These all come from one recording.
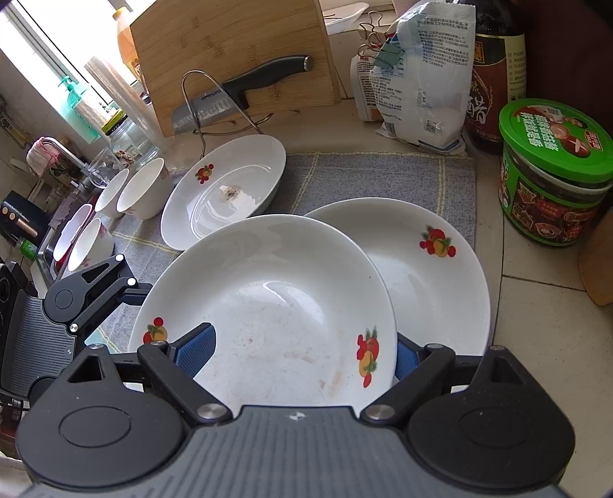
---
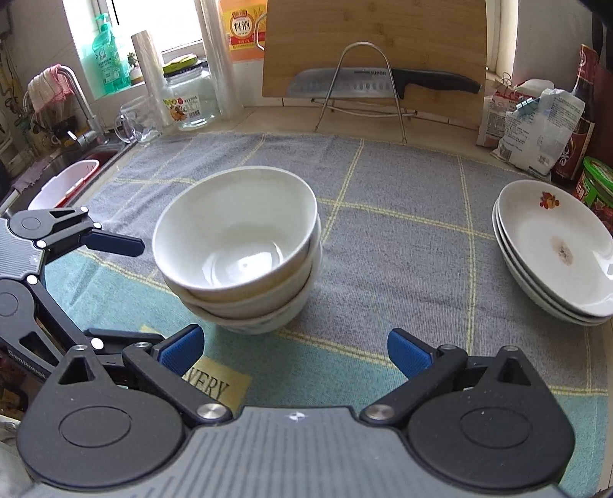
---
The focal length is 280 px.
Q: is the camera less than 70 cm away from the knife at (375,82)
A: yes
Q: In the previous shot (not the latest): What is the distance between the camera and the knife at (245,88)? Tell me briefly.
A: The depth of the knife at (245,88) is 30.0 cm.
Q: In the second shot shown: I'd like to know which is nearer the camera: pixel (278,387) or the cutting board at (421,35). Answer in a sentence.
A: Of pixel (278,387) and the cutting board at (421,35), the lower depth value goes to pixel (278,387).
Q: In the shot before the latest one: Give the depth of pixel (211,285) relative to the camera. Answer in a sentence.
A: From the look of it, pixel (211,285) is 18.8 cm from the camera.
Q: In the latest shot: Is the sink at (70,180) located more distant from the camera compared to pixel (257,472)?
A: yes
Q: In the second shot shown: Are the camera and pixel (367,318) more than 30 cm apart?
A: no
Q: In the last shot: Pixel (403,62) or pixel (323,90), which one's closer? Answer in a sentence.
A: Comparing pixel (323,90) with pixel (403,62), the nearer to the camera is pixel (403,62).
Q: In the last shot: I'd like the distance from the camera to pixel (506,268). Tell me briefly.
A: Measured from the camera, pixel (506,268) is 22.4 cm away.
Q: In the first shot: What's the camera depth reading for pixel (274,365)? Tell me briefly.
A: Along the camera's viewing axis, pixel (274,365) is 15.2 cm out.
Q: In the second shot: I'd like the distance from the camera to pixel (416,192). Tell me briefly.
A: From the lens, pixel (416,192) is about 30.6 cm away.
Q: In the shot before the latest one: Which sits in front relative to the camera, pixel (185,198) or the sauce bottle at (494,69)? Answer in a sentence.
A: Of pixel (185,198) and the sauce bottle at (494,69), the shallower in depth is the sauce bottle at (494,69).
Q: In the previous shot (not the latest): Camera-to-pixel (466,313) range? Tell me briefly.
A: The z-distance from the camera to pixel (466,313) is 15.2 cm.
